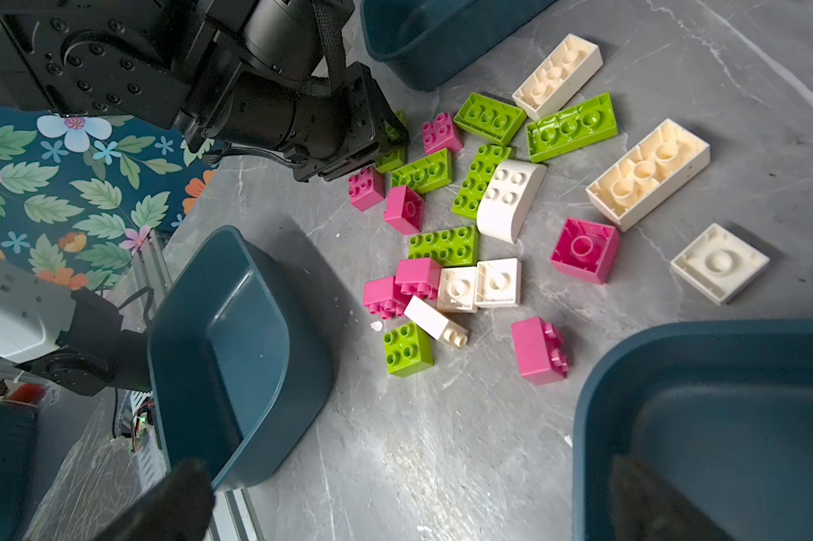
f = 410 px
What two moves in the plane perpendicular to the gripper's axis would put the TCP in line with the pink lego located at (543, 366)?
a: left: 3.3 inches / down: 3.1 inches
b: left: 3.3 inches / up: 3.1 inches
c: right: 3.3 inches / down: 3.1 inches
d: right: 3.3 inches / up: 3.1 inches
c: right: 3.3 inches / down: 3.1 inches
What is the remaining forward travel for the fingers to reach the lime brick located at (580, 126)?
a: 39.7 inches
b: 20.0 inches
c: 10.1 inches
c: 10.1 inches
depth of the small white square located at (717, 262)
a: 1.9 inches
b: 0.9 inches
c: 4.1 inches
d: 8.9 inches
d: 8.9 inches
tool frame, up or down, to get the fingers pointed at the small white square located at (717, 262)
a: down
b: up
a: down
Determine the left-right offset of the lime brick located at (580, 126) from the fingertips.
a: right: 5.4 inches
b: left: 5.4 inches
a: right: 5.4 inches
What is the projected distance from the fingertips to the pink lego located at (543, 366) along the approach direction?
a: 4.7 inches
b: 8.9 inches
a: 4.7 inches
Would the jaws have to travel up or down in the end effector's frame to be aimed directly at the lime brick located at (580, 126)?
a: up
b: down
a: up
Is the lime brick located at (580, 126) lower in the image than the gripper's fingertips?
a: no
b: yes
a: no
